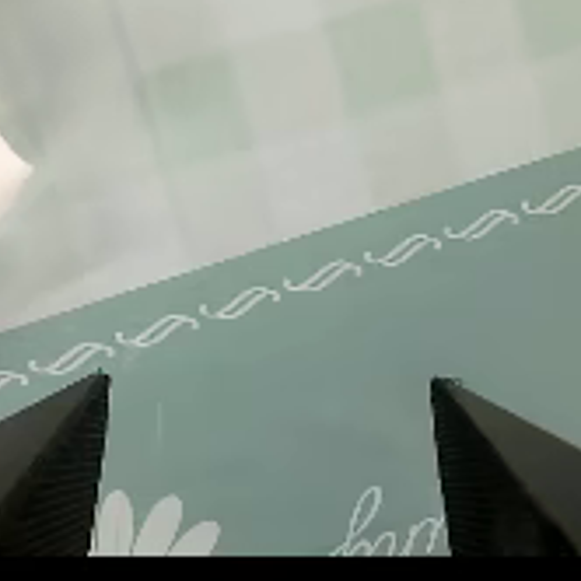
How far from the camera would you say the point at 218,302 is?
Approx. 33.7 centimeters
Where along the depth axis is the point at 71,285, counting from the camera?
Approx. 32.8 centimeters
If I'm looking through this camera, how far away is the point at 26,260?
Approx. 32.3 centimeters
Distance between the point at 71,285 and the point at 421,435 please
Approx. 15.7 centimeters
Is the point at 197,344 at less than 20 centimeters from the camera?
No
